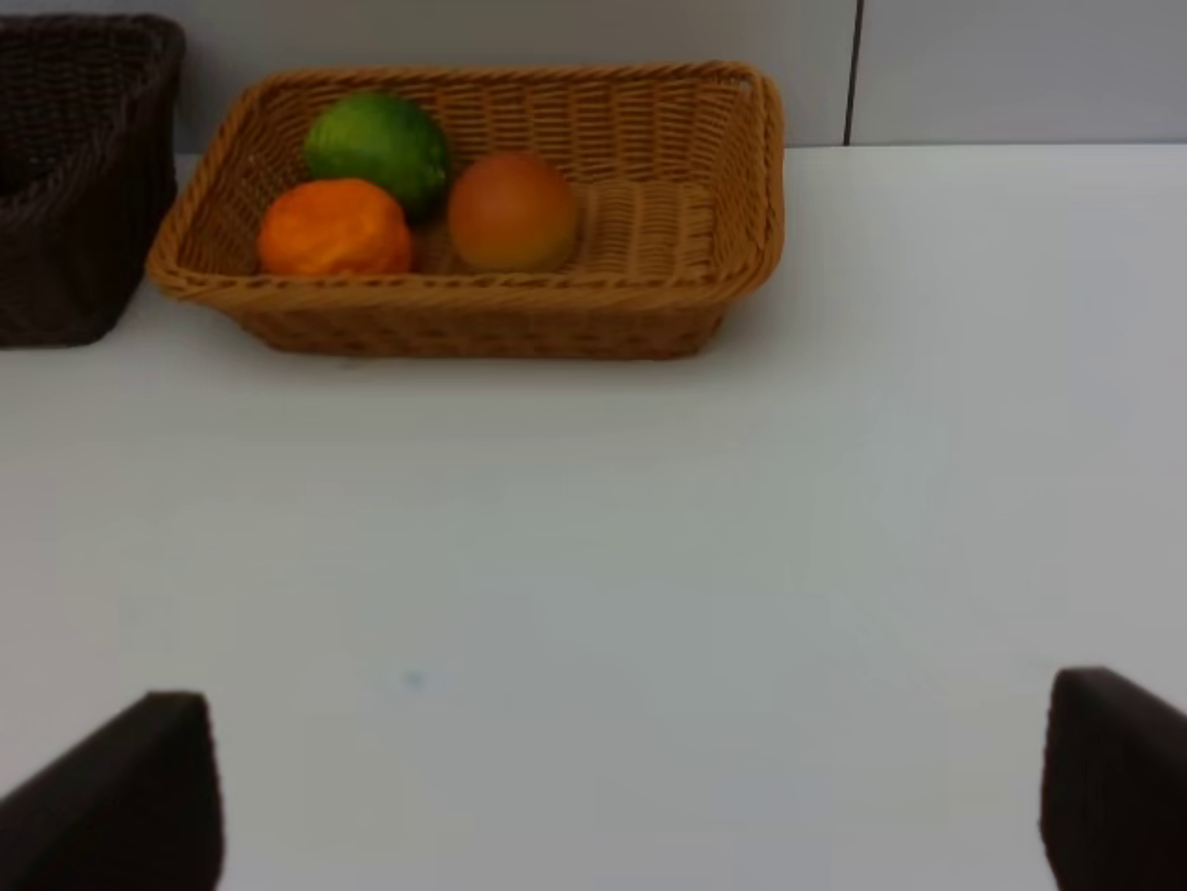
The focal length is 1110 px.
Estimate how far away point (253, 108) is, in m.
0.60
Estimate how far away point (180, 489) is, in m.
0.52
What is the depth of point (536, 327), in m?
0.53
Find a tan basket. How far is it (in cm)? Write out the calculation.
Pixel: (466, 325)
Edges: (171, 210), (785, 210)
Apparent size = 785 - 171 = 614 px
Actual size ≈ 29.3 cm
Depth = focal length * actual size / apparent size = 1110 * 29.3 / 614 = 53.0 cm
